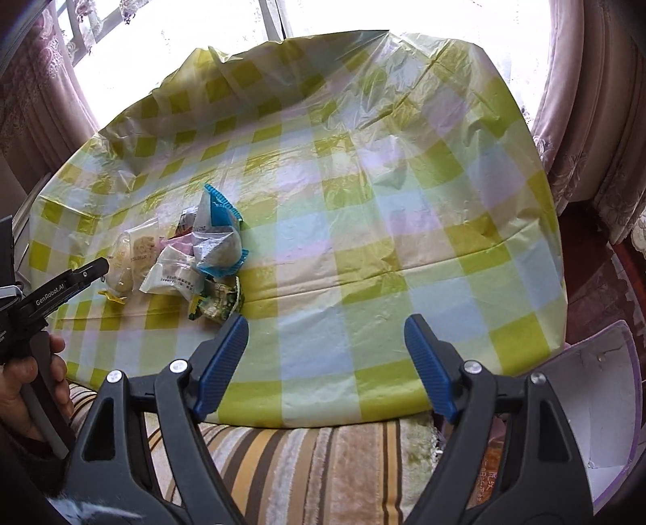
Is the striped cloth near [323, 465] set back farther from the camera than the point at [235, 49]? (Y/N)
N
